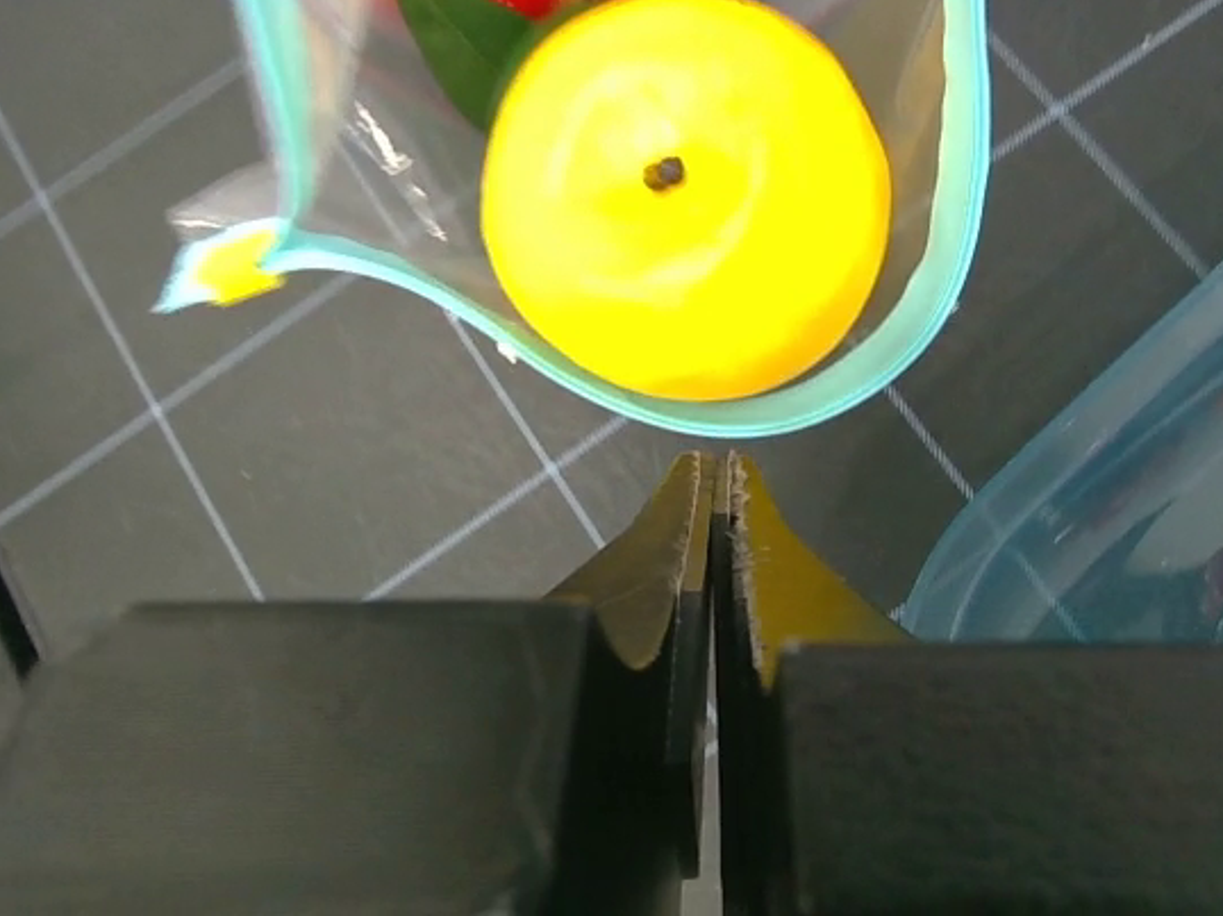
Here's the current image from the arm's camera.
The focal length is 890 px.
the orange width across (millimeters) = 77
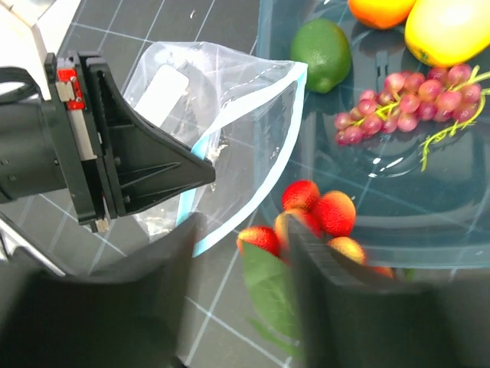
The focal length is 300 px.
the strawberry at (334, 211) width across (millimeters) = 35
